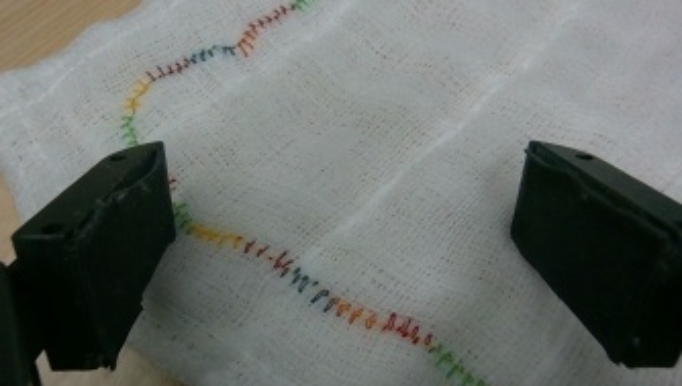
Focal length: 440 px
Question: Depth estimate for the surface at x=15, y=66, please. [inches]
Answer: 4.5 inches or so.

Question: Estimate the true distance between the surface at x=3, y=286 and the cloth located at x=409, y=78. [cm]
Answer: Around 10.0 centimeters, point to point.

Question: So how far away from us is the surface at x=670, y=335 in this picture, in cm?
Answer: Around 6.6 centimeters.

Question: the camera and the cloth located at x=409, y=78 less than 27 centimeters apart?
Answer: yep

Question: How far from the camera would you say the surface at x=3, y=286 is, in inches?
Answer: I'd estimate 2.2 inches.

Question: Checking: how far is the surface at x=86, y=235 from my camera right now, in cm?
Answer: It's roughly 6.1 centimeters from the lens.

